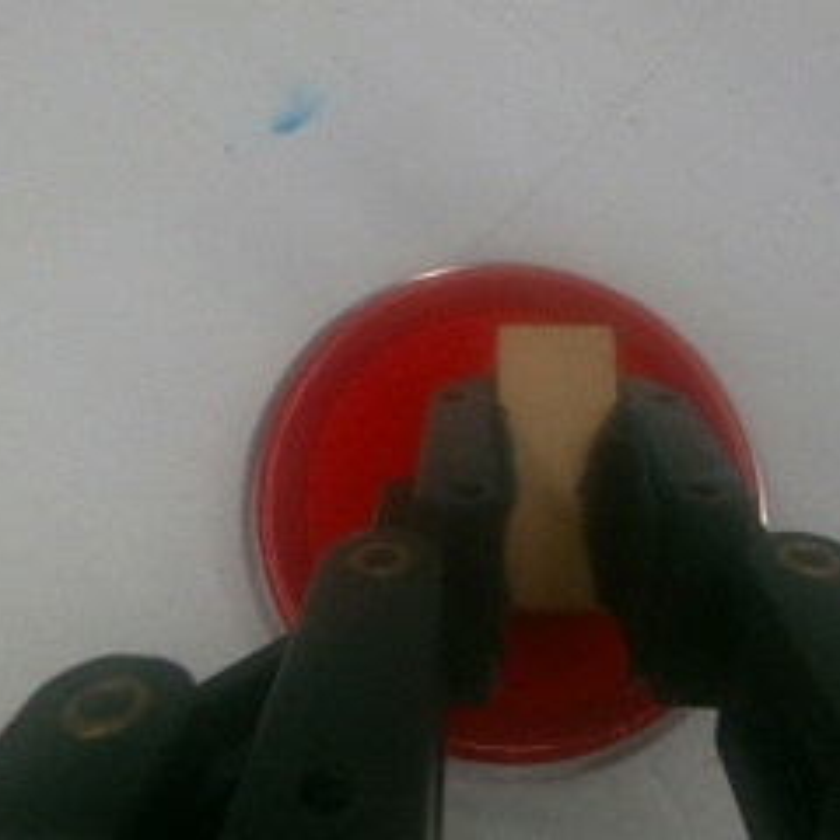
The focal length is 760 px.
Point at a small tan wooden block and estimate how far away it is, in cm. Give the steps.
Position in the image: (554, 358)
Opposite edges: (556, 327), (556, 610)
Apparent span = 610 − 327 = 283 px
Actual span ≈ 3.5 cm
Depth = focal length × actual span ÷ apparent span = 760 × 3.5 ÷ 283 = 9.4 cm
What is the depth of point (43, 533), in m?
0.121
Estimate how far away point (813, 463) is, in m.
0.136
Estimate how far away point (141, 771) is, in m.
0.054
